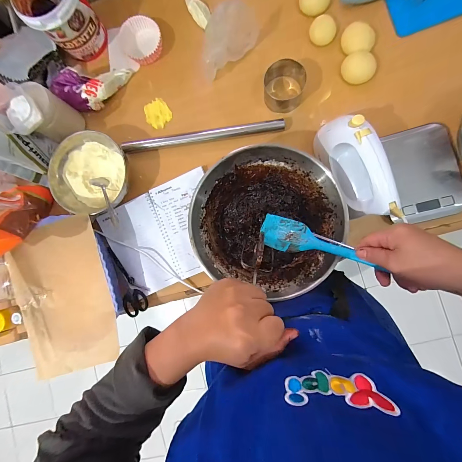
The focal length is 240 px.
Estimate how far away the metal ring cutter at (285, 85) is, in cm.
47.9
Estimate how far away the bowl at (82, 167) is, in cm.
52.4
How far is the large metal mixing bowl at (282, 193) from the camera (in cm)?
45.0
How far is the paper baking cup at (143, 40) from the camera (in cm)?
53.1
